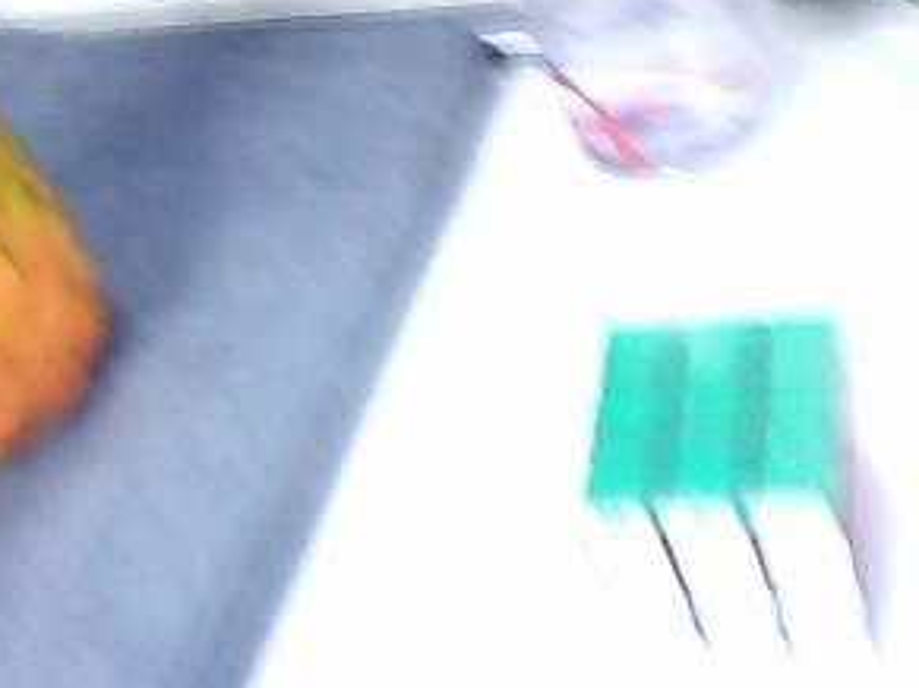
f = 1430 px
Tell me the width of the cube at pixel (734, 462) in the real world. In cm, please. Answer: About 5.3 cm.
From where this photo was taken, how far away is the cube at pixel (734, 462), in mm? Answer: About 308 mm.
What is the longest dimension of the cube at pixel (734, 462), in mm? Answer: About 75 mm.
